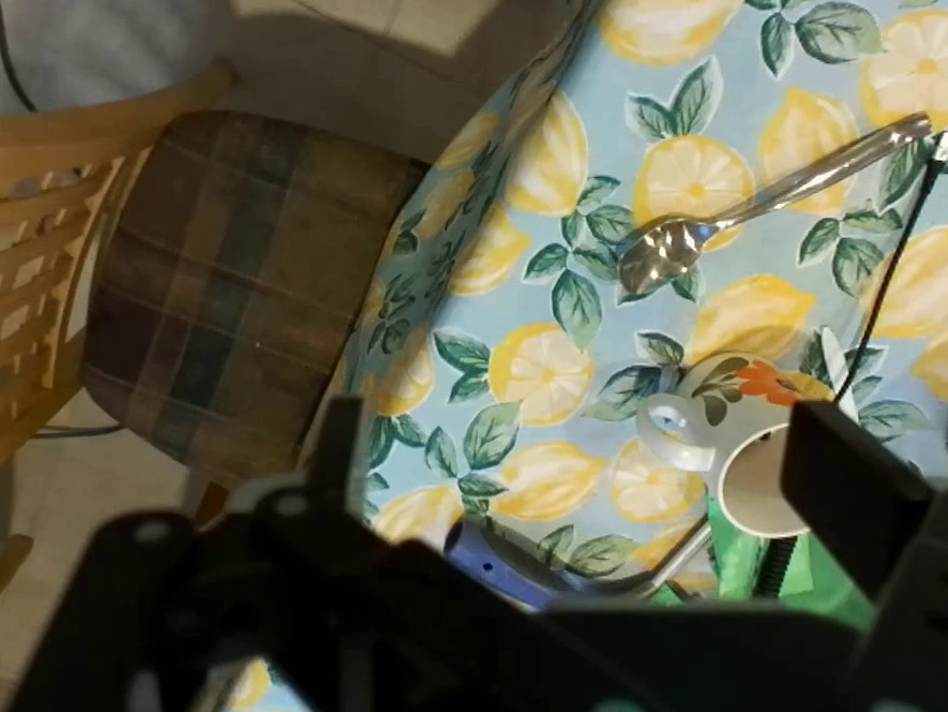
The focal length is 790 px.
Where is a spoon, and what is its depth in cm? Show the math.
Pixel: (660, 256)
Endpoints: (619, 275), (880, 127)
Span in the image = √((880 − 619)² + (275 − 127)²) = 300 px
Real span ≈ 18.0 cm
Distance from the camera = focal length × real span ÷ span in the image = 790 × 18.0 ÷ 300 = 47.4 cm
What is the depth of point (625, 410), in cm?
56.4
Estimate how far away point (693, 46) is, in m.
0.465
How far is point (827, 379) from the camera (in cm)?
55.4
